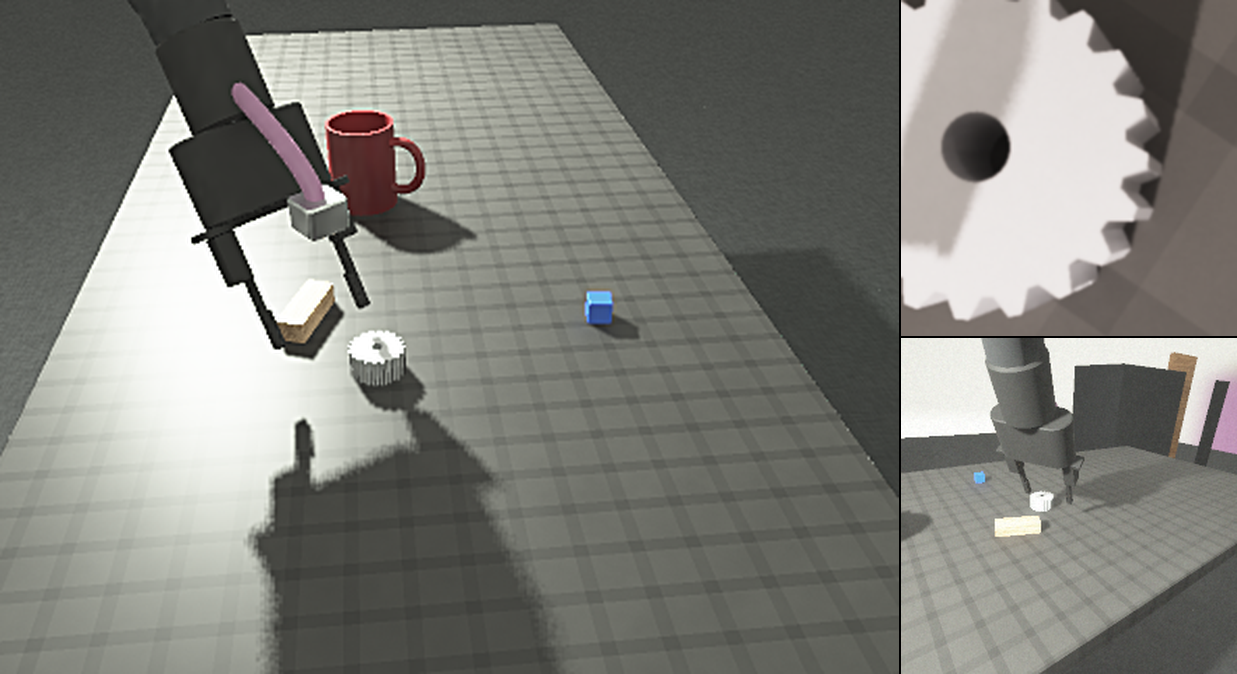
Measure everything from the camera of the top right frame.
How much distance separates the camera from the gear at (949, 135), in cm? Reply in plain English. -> The gear at (949, 135) has a depth from the camera of 11.4 cm.
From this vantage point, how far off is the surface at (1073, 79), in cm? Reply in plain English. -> The distance between the camera and the surface at (1073, 79) comes out to 10.9 cm.
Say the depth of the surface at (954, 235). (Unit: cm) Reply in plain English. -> The z-distance from the camera to the surface at (954, 235) is 11.1 cm.
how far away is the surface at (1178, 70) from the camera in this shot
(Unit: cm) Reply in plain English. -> The distance between the camera and the surface at (1178, 70) comes out to 12.9 cm.
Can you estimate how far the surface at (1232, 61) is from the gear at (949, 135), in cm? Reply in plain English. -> Taking depth into account, the gear at (949, 135) and the surface at (1232, 61) are 4.4 cm apart.
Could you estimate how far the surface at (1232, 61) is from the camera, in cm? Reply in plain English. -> Seen from the camera, the surface at (1232, 61) lies at a depth of 12.8 cm.
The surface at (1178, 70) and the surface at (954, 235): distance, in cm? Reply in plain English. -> Between the surface at (1178, 70) and the surface at (954, 235), the distance is 4.3 cm.
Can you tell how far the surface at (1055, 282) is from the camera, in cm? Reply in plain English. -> In this image, the depth of the surface at (1055, 282) is roughly 10.8 cm.
